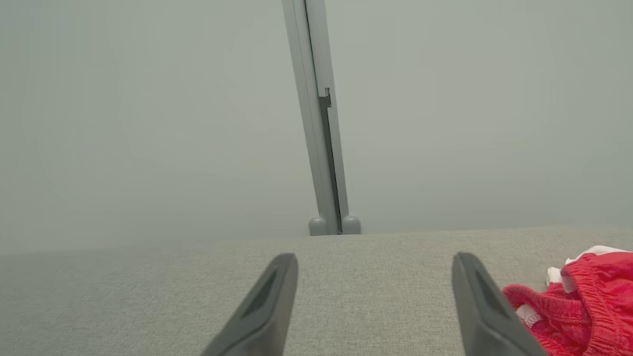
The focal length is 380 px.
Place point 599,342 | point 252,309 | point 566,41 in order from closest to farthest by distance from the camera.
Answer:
point 252,309 < point 599,342 < point 566,41

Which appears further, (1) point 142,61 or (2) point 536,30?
(1) point 142,61

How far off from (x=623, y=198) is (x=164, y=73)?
93.8 cm

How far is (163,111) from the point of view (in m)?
0.829

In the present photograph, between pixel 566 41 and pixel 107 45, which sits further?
pixel 107 45

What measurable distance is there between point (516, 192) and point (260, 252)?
543 millimetres

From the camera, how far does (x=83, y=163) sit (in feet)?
2.974

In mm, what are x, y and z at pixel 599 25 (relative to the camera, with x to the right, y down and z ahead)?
(473, -259, 616)

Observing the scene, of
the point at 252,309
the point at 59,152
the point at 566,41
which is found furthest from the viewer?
the point at 59,152

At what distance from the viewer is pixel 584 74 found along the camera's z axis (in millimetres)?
645

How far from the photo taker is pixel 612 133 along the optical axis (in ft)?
2.184

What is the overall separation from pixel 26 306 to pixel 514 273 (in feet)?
1.712

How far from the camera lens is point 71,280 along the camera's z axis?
0.482 metres

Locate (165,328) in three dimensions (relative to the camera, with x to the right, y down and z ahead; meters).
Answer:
(-0.138, 0.137, 0.354)

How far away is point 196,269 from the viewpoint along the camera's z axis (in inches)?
17.97

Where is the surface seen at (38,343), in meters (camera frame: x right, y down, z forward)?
(-0.256, 0.154, 0.365)

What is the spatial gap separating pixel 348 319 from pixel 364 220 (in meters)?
0.514

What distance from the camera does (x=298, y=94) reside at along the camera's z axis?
30.19 inches

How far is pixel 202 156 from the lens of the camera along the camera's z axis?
0.848 m

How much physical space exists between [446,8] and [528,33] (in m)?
0.148

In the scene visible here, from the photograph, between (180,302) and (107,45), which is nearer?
(180,302)

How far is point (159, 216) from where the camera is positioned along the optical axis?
0.922m

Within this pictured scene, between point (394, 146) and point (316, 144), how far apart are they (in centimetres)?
15.5
